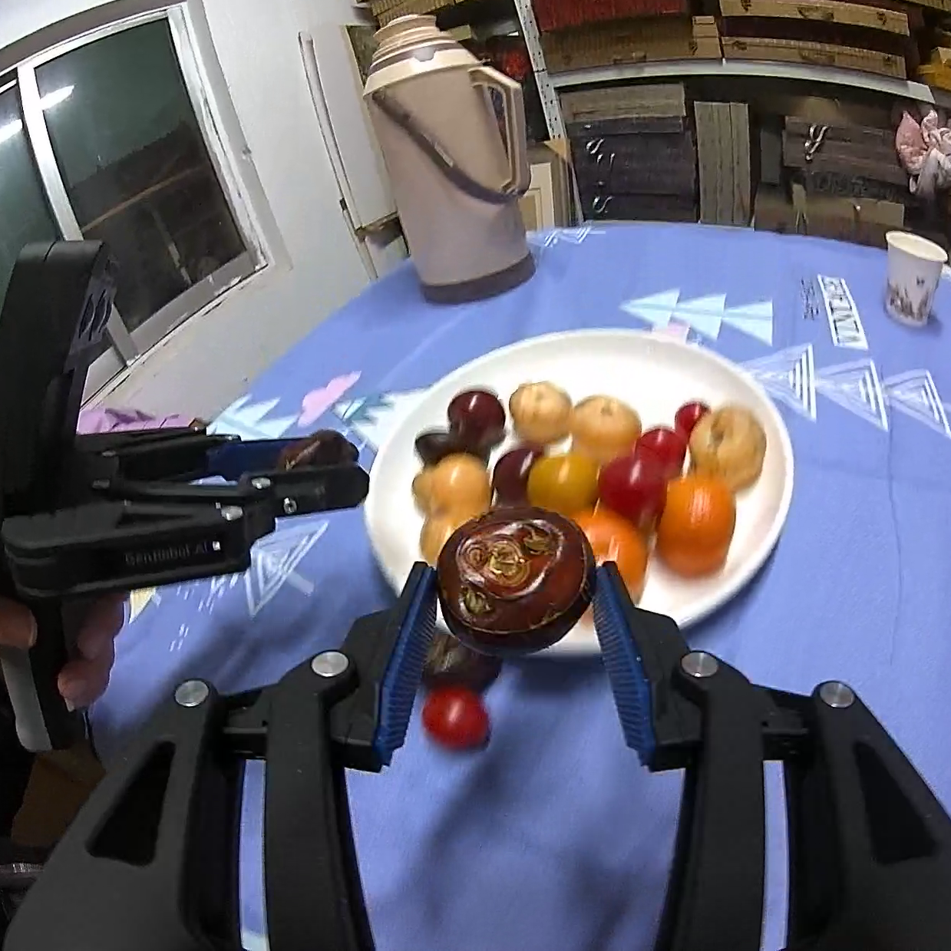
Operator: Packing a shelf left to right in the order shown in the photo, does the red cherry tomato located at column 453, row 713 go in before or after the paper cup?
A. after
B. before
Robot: B
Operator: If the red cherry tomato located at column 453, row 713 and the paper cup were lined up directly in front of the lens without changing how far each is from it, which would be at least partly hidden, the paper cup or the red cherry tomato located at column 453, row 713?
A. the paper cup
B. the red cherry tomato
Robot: A
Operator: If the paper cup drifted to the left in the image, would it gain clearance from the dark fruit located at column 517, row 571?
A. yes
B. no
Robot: B
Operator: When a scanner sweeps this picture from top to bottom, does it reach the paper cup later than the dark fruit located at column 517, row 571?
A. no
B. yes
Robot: A
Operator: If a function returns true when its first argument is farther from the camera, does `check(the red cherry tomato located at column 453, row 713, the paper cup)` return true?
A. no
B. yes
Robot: A
